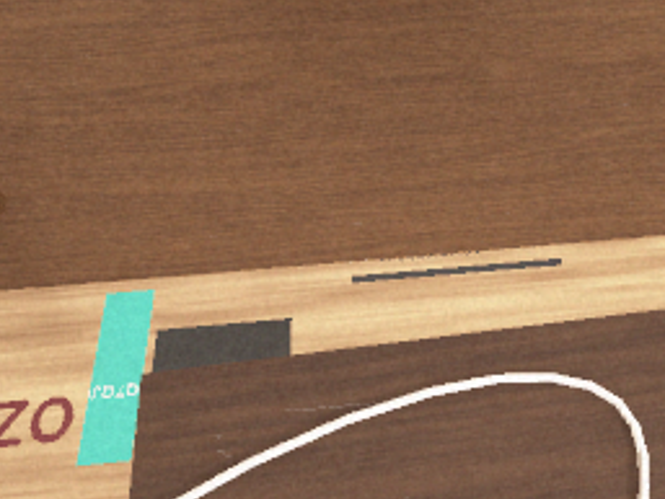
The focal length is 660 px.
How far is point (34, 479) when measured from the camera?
0.833 feet

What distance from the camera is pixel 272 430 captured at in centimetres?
24.5

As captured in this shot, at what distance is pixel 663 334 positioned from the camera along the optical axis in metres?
0.233

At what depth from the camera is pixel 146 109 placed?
181.0 centimetres

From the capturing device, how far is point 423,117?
1.640 m

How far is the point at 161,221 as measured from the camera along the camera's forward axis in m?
1.588

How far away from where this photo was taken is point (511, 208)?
56.28 inches

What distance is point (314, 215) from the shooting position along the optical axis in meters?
1.519

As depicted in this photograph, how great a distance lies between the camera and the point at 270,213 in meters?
1.546

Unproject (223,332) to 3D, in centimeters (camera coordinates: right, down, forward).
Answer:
(-4.0, 3.4, 27.6)
